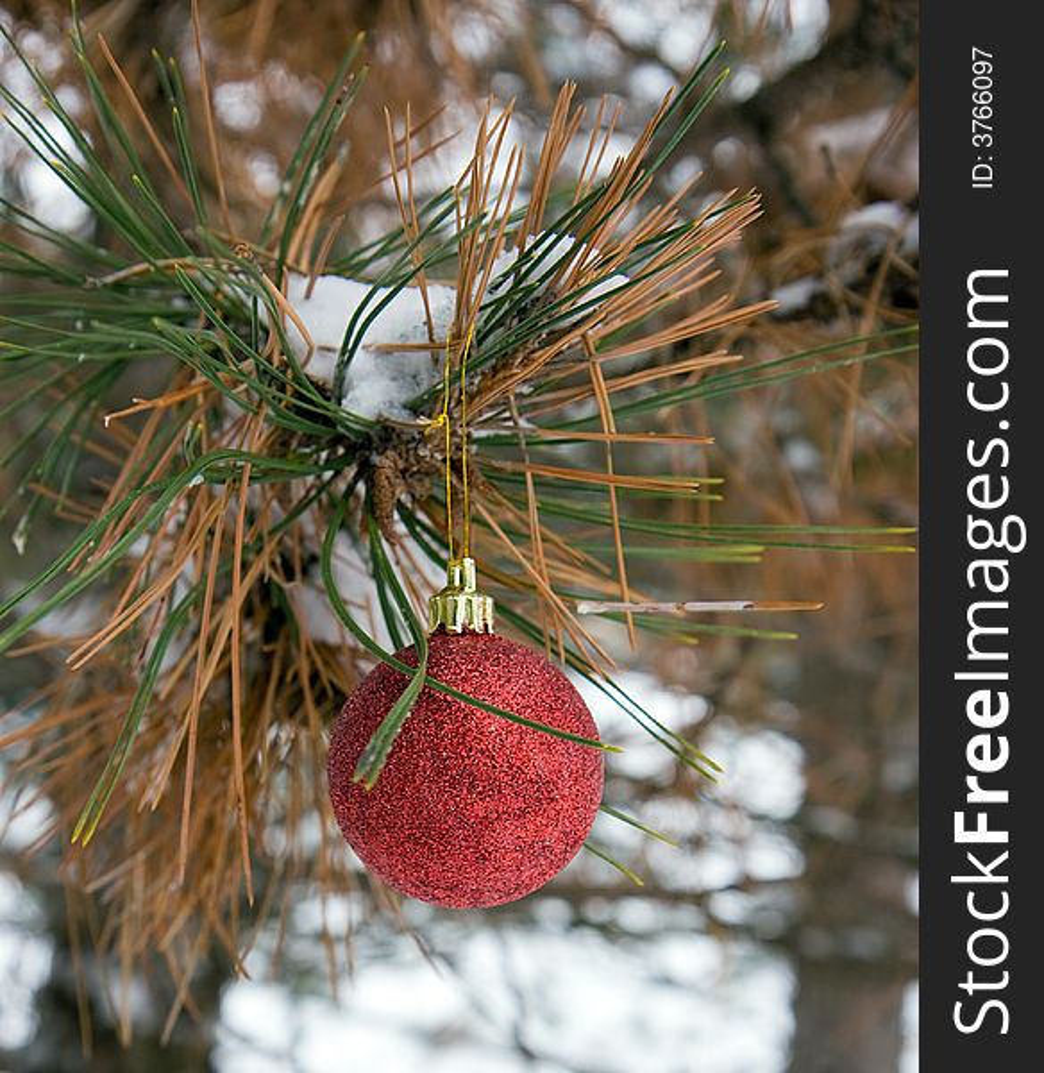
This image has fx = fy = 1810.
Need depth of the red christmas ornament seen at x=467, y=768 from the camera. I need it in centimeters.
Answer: 37.5 cm
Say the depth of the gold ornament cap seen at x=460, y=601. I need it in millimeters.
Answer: 408 mm
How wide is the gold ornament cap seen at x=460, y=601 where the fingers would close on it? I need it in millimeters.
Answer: 15 mm
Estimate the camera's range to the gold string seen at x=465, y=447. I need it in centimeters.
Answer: 41.1 cm
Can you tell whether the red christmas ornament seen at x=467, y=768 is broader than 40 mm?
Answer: yep
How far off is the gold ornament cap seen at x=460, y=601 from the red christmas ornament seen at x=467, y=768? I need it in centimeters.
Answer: 4.6 cm
